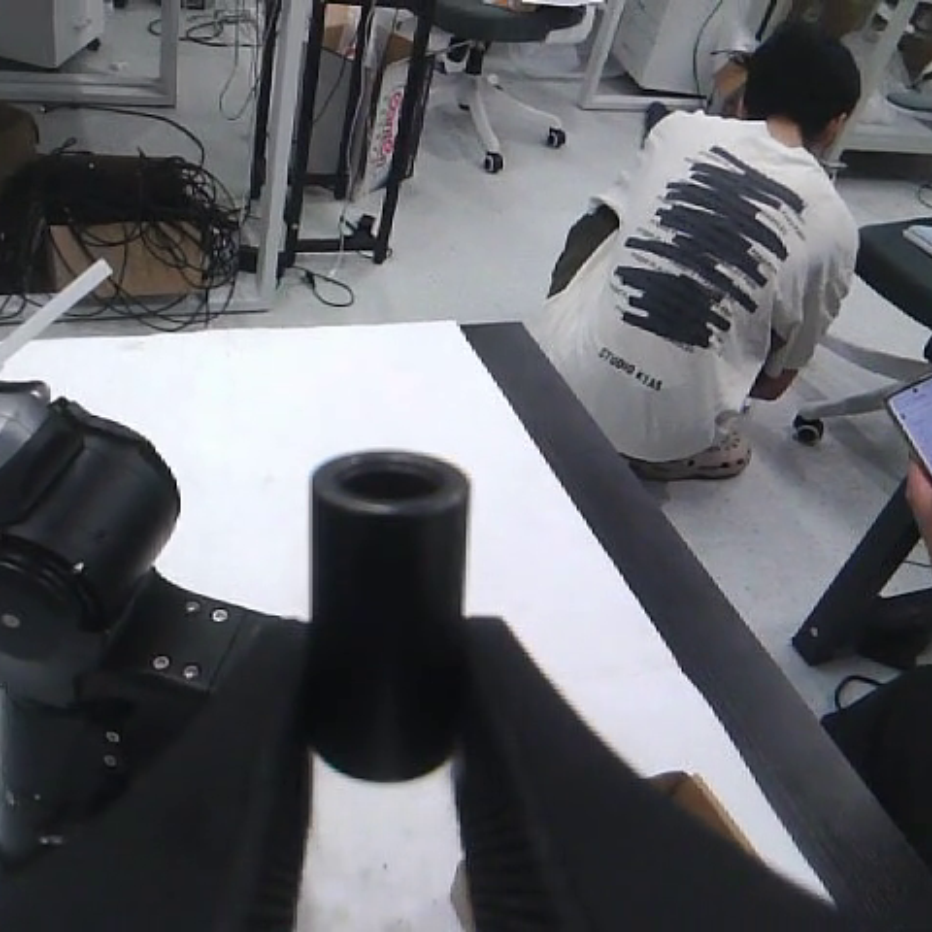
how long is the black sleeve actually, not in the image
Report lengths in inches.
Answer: 1.5
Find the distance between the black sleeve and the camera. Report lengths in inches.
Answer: 4.0
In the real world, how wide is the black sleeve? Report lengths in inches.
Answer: 0.7
